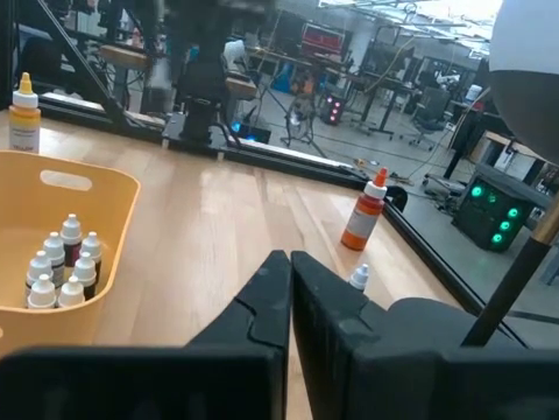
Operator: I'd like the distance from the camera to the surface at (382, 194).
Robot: Approx. 52.7 cm
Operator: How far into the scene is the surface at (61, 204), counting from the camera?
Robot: Approx. 35.3 cm
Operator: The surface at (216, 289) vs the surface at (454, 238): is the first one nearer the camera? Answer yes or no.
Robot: Yes
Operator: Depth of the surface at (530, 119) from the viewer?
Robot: Approx. 27.3 cm
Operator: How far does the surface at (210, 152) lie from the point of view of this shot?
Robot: Approx. 73.2 cm
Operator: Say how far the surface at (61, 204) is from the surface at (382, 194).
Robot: Approx. 39.6 cm
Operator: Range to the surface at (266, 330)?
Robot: Approx. 6.2 cm
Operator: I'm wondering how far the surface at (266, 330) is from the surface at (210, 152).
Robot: Approx. 69.6 cm
